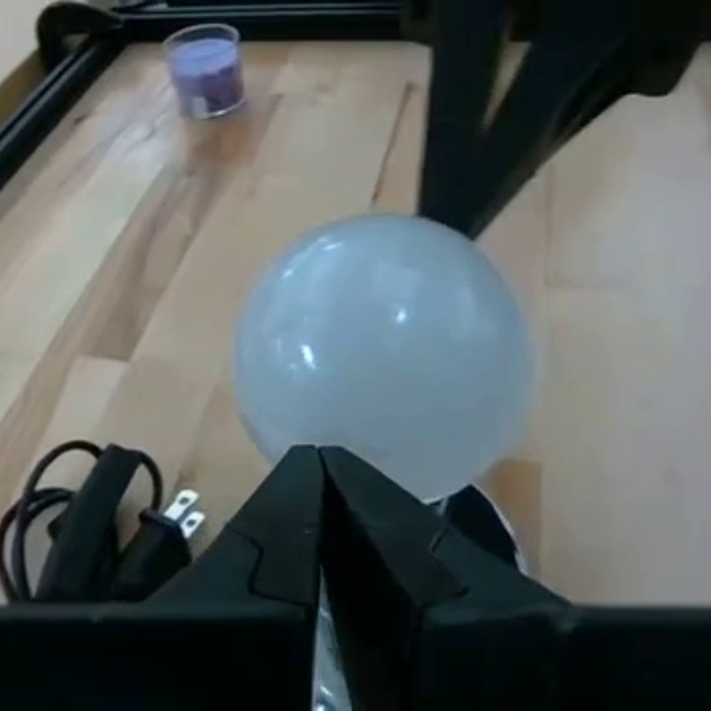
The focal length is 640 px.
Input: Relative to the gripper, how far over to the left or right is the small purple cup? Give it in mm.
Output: 52 to the left
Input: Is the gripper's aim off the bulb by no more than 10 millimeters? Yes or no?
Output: no
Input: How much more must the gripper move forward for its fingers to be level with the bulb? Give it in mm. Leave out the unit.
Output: 18
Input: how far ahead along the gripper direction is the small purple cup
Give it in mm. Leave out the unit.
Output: 382
